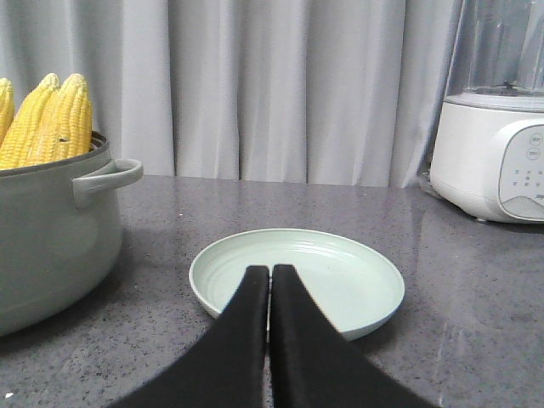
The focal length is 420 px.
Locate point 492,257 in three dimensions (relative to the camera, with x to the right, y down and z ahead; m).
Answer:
(0.262, 0.079, 0.508)

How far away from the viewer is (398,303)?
0.351m

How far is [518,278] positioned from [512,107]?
0.765ft

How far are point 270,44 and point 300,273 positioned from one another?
0.452 metres

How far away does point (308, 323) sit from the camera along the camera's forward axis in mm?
86

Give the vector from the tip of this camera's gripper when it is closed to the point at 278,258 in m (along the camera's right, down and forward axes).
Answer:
(0.006, 0.043, 0.338)

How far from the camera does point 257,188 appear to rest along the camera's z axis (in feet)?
2.459

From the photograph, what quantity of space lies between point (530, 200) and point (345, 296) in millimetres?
341

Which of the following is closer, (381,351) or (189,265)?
(381,351)

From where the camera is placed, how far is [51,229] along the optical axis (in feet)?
1.036

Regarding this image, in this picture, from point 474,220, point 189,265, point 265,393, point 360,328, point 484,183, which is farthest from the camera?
point 474,220

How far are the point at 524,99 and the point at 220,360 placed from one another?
0.637 m

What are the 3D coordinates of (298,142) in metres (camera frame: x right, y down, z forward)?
(0.048, -0.090, 0.768)

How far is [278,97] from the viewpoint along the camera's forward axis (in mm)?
754

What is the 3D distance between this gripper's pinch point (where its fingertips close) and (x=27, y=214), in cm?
24.9

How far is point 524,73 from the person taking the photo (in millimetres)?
619

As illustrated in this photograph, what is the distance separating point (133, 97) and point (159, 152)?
10.7cm

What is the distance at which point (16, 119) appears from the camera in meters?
0.419

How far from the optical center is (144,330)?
1.143ft

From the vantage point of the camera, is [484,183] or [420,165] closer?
[484,183]

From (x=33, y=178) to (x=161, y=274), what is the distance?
0.174 metres

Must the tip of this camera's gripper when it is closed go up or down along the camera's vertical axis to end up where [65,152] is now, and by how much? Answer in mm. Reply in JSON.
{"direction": "up", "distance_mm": 64}

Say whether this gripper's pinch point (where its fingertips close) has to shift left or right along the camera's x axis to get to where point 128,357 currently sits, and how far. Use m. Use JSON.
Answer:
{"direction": "left", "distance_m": 0.107}

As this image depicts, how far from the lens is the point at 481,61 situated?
673 millimetres

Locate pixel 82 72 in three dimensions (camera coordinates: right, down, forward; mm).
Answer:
(-331, -208, 743)

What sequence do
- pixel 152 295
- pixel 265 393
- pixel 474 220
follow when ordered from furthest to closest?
1. pixel 474 220
2. pixel 152 295
3. pixel 265 393
